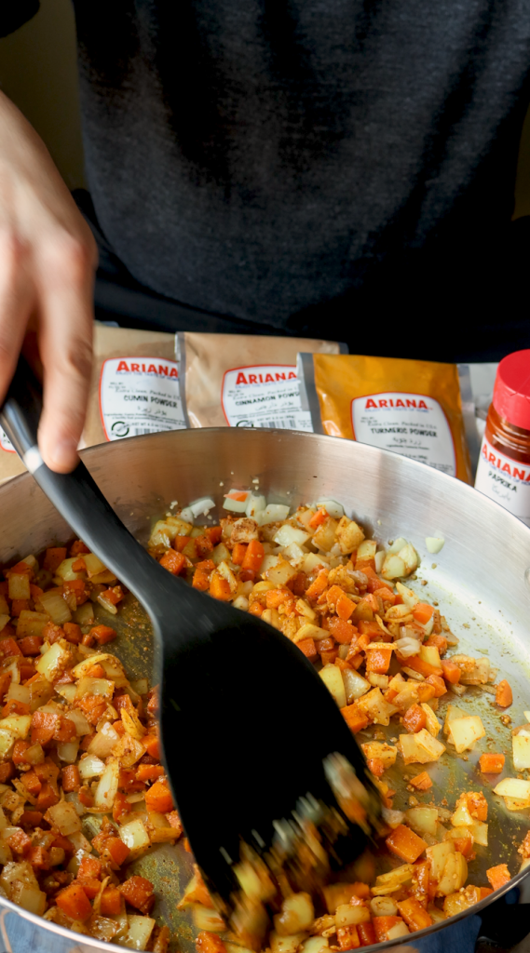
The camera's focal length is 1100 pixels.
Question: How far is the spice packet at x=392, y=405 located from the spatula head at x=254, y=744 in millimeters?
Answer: ~251 millimeters

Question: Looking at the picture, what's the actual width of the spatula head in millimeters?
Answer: ~72 millimeters

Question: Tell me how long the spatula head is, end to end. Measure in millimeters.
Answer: ~124 millimeters

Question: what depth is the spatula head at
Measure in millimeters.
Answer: ~439 millimeters

